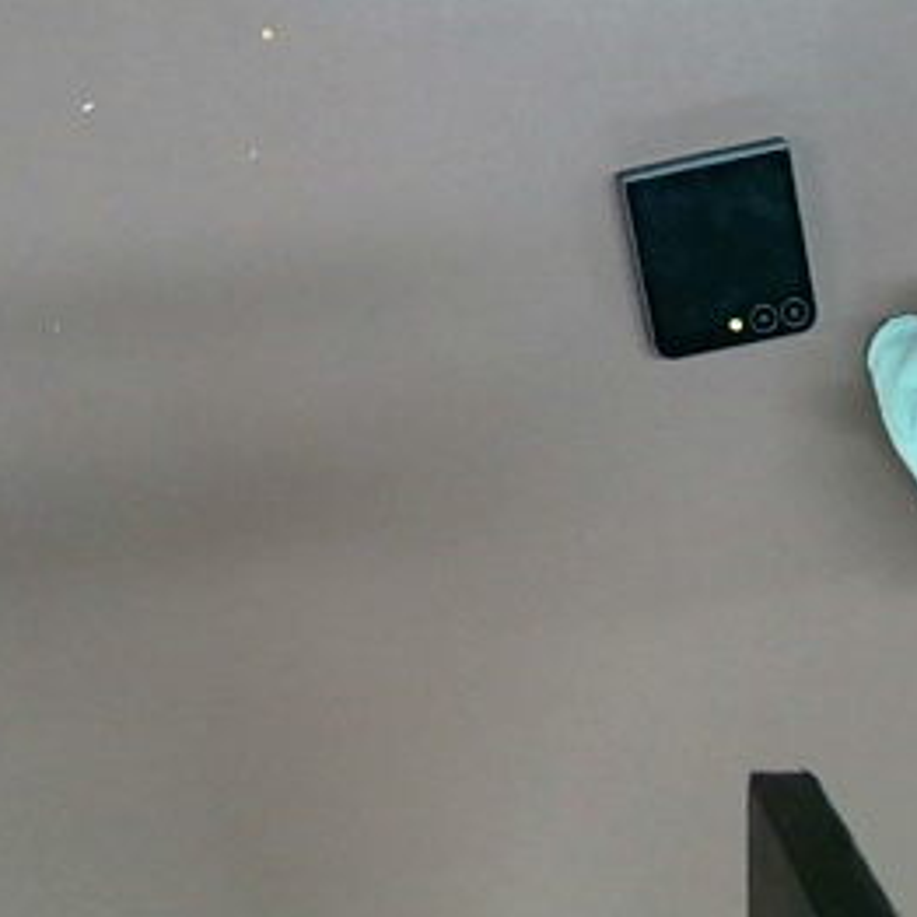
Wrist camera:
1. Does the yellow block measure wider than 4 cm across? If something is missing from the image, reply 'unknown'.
unknown
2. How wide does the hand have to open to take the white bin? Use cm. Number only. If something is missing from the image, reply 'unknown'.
unknown
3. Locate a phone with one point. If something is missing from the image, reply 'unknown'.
column 719, row 253
